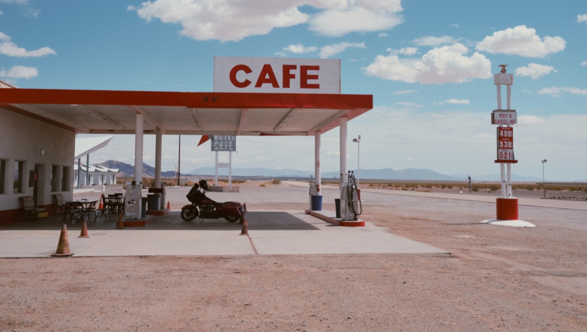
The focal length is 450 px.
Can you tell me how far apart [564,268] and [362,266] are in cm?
417

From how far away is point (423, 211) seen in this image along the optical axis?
25.5m

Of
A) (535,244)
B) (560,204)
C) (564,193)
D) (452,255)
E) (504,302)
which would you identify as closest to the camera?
(504,302)

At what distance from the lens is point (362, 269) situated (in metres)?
8.81

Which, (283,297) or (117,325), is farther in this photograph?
(283,297)

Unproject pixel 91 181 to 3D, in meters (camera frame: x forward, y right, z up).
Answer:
(70.12, -31.46, -2.36)

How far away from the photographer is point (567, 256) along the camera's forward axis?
420 inches

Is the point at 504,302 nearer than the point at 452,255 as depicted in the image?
Yes

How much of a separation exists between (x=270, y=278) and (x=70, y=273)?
3647 mm

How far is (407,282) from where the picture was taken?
25.3ft

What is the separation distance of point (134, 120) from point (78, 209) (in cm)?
447

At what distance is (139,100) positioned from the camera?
14.5 metres

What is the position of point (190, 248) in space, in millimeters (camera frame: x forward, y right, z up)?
(11047, -2537, -2034)

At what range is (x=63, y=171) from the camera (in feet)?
74.3

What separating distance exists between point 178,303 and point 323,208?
20838 mm

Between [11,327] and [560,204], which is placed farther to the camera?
[560,204]

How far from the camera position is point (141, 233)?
553 inches

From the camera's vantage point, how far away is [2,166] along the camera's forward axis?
1608cm

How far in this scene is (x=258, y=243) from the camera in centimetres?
1209

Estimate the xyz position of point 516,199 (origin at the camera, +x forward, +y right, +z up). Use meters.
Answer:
(18.09, 8.95, -1.36)

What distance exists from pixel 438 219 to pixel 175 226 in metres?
12.0

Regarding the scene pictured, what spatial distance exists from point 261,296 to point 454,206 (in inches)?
1011

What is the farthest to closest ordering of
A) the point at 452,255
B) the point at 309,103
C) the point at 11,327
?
the point at 309,103 → the point at 452,255 → the point at 11,327
